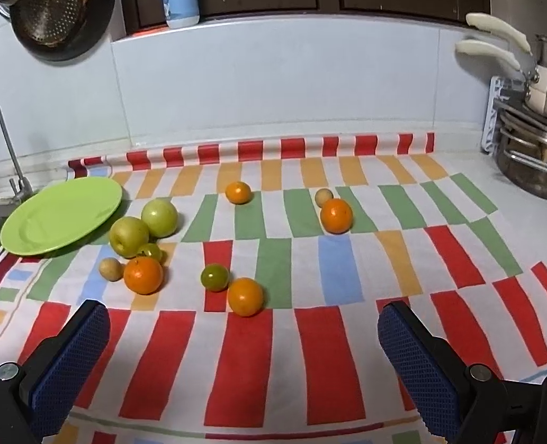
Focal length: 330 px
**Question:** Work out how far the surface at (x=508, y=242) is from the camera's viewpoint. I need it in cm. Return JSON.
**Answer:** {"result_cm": 34.0}

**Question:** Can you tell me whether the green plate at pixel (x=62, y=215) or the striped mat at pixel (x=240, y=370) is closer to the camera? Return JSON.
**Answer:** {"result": "striped mat"}

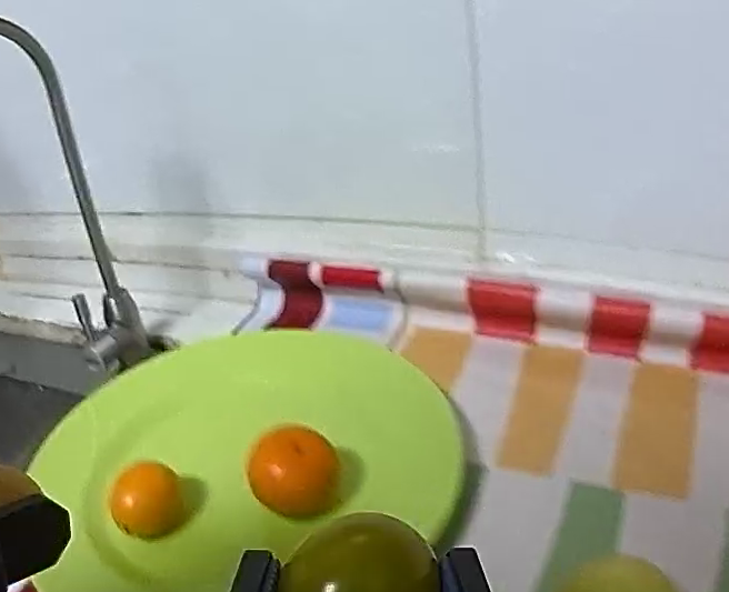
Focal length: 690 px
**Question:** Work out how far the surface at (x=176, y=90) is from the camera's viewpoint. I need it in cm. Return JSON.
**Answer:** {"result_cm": 44.6}

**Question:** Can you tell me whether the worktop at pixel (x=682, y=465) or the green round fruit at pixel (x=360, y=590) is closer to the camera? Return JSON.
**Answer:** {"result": "green round fruit"}

